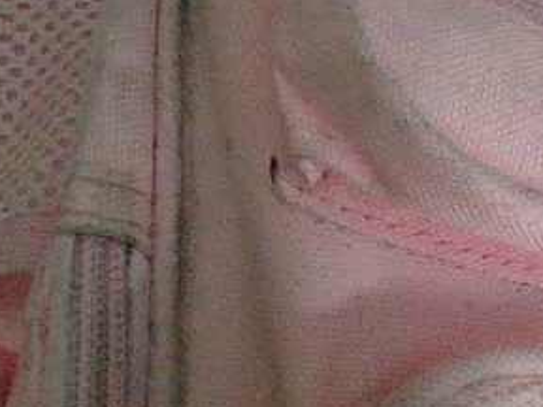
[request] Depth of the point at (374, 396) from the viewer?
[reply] about 0.089 meters
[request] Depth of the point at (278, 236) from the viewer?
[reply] about 0.094 meters
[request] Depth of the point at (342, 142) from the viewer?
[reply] about 0.094 meters
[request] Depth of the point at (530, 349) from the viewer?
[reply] about 0.091 meters
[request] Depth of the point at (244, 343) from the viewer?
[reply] about 0.098 meters
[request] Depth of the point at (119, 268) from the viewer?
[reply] about 0.101 meters
